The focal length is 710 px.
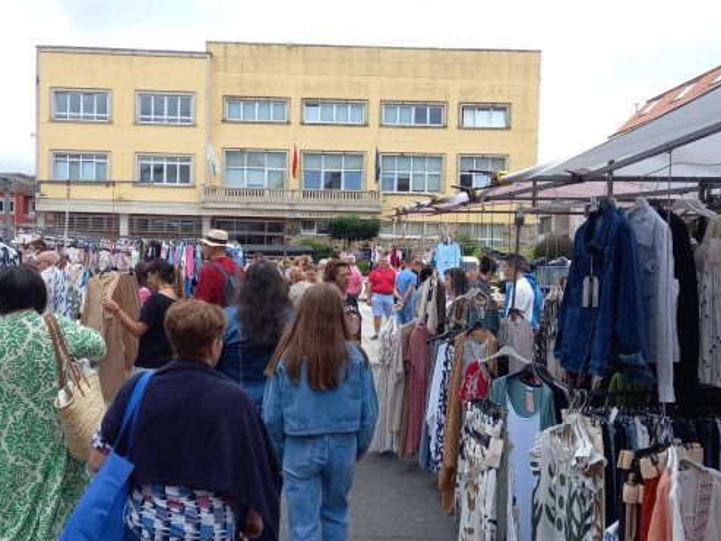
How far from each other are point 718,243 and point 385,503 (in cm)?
311

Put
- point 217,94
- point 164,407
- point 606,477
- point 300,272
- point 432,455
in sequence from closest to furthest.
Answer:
point 164,407, point 606,477, point 432,455, point 300,272, point 217,94

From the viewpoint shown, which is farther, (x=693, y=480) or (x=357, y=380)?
(x=357, y=380)

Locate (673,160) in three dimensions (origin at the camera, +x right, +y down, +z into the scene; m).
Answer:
(2.65, -0.94, 6.31)

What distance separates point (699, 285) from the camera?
3.98 metres

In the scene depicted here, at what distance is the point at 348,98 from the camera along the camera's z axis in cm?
3392

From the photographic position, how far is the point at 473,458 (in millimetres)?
3810

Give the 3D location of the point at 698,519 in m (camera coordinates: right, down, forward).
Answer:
(1.33, 0.99, 2.95)

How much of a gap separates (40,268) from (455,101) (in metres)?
29.2

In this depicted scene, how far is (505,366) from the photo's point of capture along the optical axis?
5068 mm

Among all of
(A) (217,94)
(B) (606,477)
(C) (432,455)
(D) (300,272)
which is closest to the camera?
(B) (606,477)

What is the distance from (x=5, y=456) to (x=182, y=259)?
12.3 meters

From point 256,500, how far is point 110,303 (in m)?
3.32

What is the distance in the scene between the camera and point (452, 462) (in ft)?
15.6

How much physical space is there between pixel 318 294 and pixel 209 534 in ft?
4.74

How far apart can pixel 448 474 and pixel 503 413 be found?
3.73ft

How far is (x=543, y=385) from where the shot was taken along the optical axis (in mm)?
4117

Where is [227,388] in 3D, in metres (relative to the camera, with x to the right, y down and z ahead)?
(-0.49, 0.43, 2.60)

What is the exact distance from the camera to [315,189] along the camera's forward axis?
1347 inches

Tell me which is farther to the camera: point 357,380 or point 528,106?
point 528,106

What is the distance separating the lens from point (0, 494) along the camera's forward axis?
338 cm

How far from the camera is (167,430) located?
249 centimetres

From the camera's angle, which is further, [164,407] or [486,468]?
[486,468]
